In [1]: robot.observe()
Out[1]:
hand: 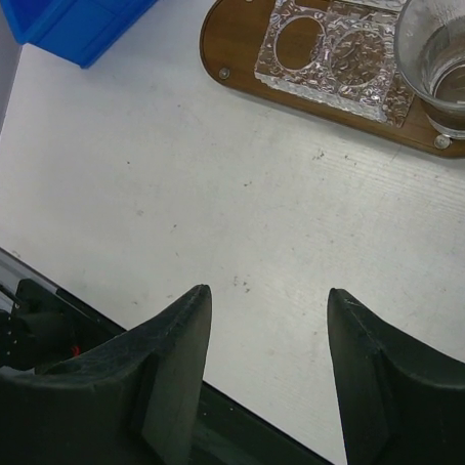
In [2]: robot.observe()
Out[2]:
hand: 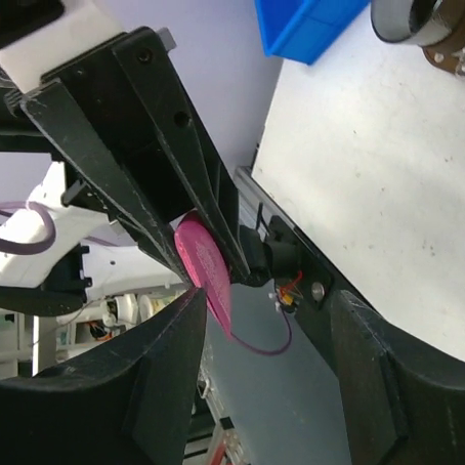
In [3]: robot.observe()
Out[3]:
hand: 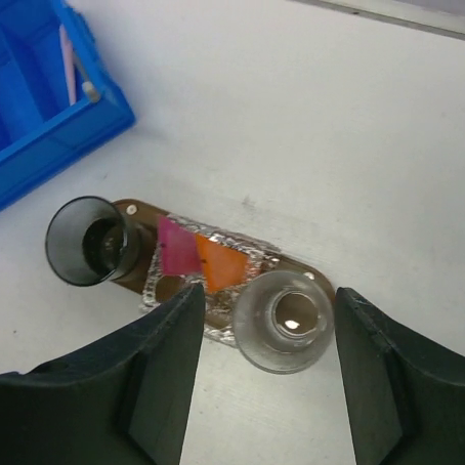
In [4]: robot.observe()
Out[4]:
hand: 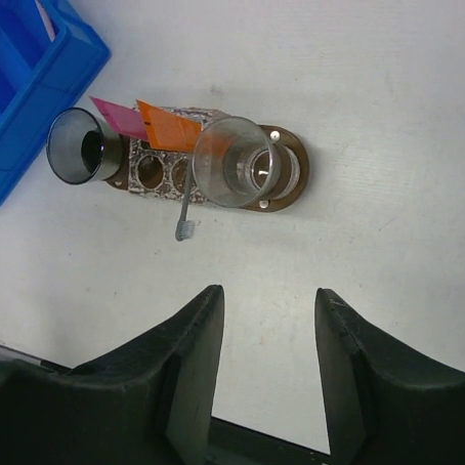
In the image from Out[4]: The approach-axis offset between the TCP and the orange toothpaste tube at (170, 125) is 24.3 centimetres.
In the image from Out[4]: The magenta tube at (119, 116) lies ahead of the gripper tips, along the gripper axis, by 25.3 centimetres.
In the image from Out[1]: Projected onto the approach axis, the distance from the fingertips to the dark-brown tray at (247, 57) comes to 30.5 centimetres.
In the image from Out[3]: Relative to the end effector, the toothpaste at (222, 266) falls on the left.
